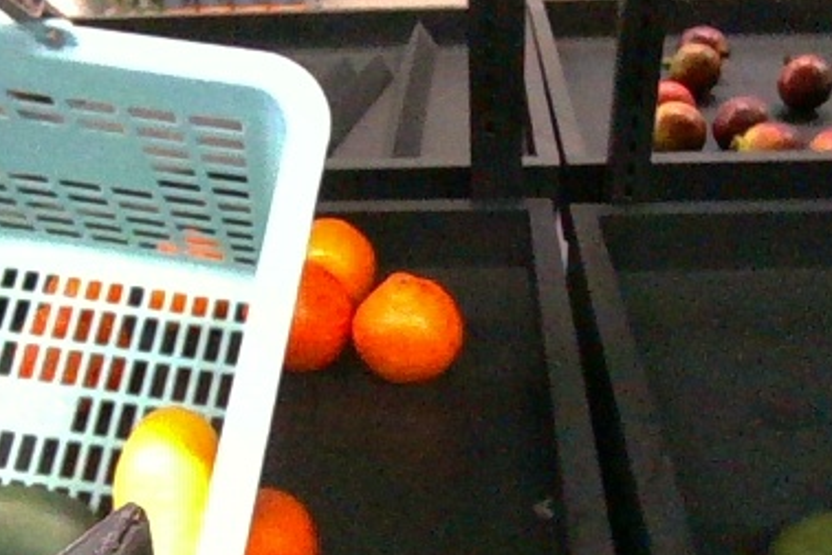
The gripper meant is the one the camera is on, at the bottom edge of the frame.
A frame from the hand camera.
Question: Must the jaws be moved left so they line up with the mango at (166,509)? Write 1 for yes and 0 for no.
Answer: 1

Question: Tell me the distance from the viewpoint to the mango at (166,509). Measure in inches.
Answer: 18.3

